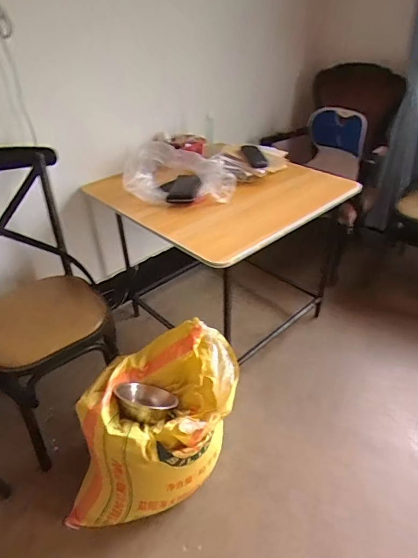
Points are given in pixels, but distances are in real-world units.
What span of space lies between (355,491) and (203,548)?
0.49m

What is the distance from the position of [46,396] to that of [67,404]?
0.263 ft

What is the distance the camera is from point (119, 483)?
1030 mm

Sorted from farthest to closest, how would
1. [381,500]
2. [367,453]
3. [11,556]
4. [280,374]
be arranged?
[280,374], [367,453], [381,500], [11,556]

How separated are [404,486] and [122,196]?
1.33m

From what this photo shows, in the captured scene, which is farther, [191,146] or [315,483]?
[191,146]

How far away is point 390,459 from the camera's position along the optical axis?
49.51 inches

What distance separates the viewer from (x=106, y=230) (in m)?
1.59

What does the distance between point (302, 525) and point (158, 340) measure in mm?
664

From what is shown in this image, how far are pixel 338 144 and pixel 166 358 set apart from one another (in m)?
1.37

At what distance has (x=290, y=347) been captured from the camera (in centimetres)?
158.5

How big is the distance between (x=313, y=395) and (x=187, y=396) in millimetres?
574

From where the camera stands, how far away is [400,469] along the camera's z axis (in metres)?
1.23

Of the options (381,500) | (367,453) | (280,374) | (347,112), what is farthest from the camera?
(347,112)

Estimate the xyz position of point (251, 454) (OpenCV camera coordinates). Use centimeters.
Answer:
(13.7, 57.0, 124.7)

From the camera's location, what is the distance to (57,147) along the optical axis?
219.6 cm

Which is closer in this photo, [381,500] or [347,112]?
[381,500]

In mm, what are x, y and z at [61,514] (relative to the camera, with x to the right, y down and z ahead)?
(-469, 748, 1219)

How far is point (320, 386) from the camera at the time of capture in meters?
1.45

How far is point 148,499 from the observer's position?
3.438ft

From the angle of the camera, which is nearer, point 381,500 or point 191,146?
point 381,500

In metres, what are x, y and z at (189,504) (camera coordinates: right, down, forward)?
(-0.058, 0.662, 1.127)

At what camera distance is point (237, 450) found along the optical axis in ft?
4.11
